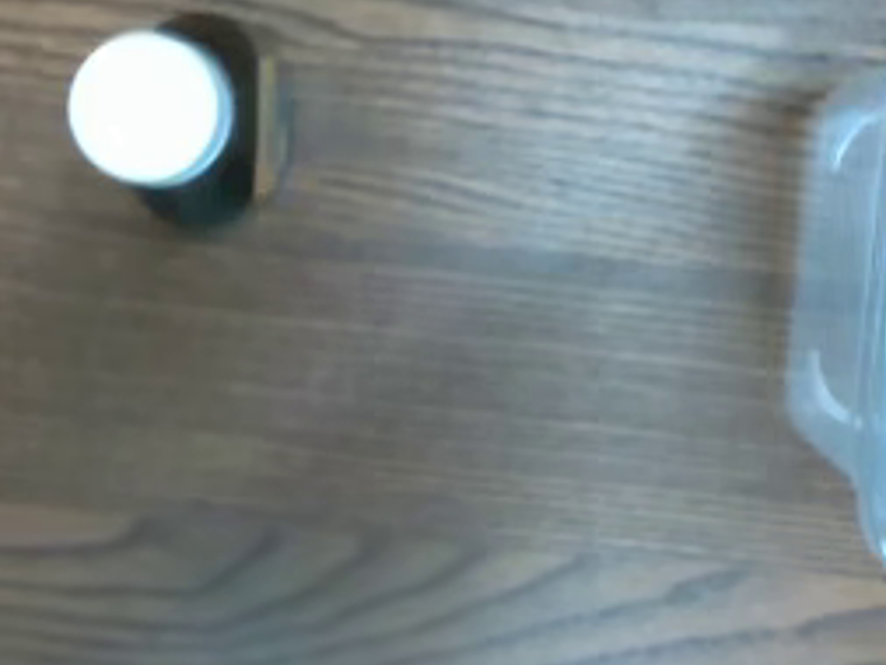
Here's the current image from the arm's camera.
Ignore everything else; how wide is the white cap at (152, 89) in centimetres? Answer: ~3.1 cm
How far is the white cap at (152, 89) from where the picture was taken in centimetres? Answer: ~22.4 cm
